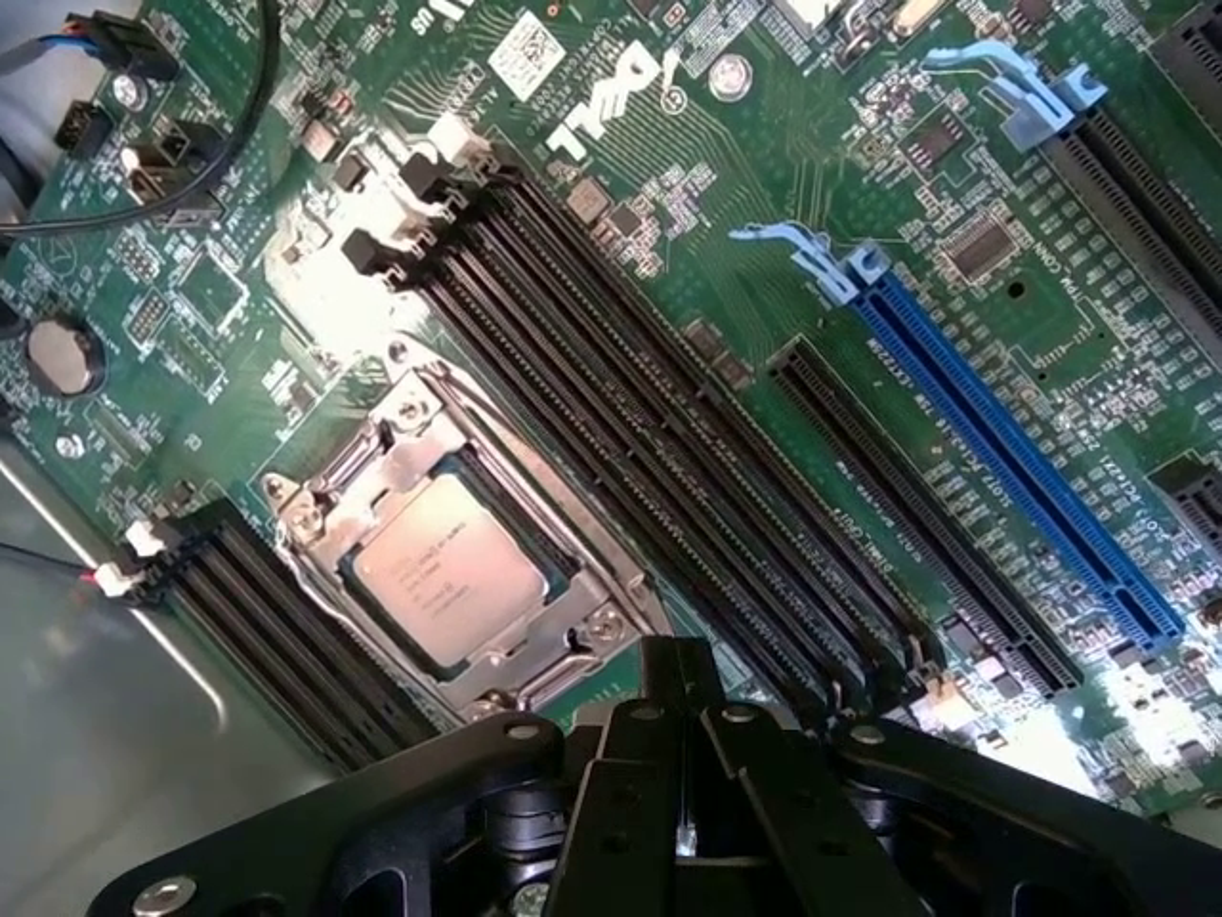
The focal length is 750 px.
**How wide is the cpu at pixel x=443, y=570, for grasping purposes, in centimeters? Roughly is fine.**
4 cm

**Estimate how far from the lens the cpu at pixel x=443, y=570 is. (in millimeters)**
184 mm

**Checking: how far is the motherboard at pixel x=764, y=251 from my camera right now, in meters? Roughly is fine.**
0.15 m

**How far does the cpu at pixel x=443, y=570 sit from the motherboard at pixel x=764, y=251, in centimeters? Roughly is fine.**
10 cm

